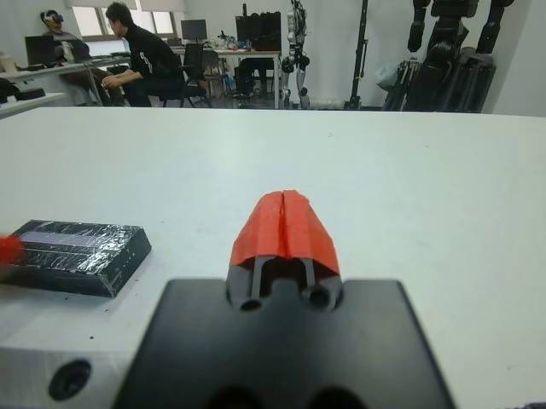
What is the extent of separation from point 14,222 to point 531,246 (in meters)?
0.506

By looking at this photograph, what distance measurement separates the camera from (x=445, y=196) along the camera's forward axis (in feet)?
0.956

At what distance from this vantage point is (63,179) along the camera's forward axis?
1.157ft

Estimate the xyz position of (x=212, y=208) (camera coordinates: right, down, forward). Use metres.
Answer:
(-0.077, -0.014, 0.282)

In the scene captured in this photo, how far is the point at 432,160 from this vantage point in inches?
14.94

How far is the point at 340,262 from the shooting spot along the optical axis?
20.7 cm

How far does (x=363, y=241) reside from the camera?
0.748 feet

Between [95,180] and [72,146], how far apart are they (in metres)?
0.205

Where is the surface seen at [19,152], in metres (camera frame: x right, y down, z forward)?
(-0.484, -0.125, 0.456)

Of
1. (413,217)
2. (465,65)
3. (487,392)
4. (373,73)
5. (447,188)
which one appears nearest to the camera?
(487,392)

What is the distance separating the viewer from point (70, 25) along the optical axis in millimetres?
3150

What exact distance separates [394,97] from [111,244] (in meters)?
2.317

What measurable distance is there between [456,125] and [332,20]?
8.922 ft

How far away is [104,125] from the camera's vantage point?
0.594 meters

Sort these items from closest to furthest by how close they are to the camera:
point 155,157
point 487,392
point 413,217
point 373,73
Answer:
point 487,392, point 413,217, point 155,157, point 373,73

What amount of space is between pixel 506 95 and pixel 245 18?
2.735 m

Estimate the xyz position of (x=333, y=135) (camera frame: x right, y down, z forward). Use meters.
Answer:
(0.101, -0.162, 0.486)

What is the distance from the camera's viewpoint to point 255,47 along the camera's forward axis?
305.1cm

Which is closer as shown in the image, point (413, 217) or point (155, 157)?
point (413, 217)

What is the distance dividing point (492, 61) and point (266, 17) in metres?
2.329

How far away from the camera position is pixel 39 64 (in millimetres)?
2304

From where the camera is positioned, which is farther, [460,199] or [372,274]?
[460,199]

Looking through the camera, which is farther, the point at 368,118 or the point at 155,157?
the point at 368,118
